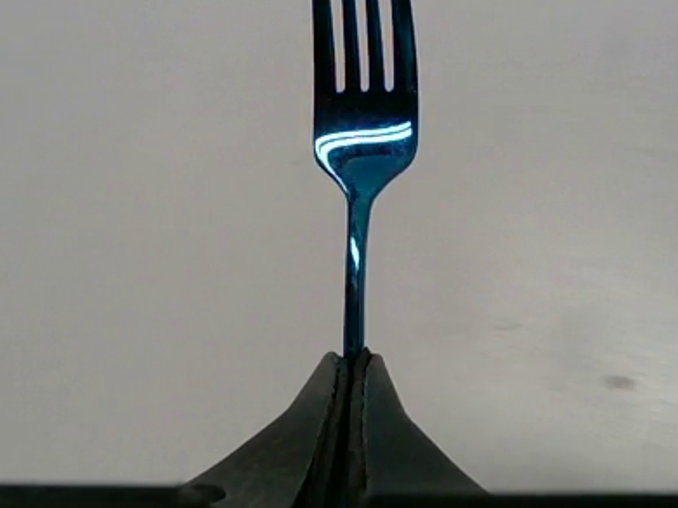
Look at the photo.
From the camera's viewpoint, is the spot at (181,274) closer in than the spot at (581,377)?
no
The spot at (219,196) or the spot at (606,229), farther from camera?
the spot at (219,196)
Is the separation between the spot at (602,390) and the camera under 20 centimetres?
no
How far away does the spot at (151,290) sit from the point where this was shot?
41 centimetres
